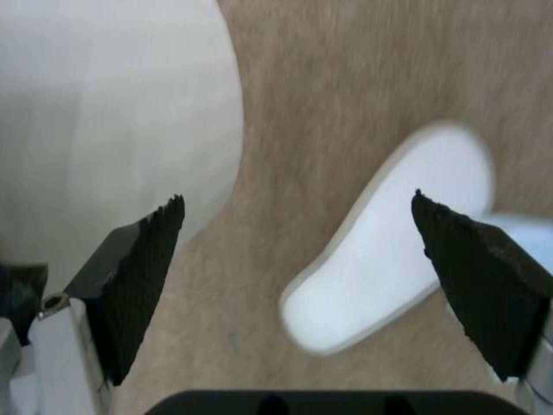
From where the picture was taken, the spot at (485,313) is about 0.082 m away.
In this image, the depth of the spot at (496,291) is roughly 0.078 m.
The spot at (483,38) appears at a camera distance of 0.311 m.
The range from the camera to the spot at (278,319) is 0.407 m.
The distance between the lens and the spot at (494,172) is 0.293 m.
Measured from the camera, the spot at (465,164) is 0.285 m away.
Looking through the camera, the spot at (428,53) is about 0.338 m away.
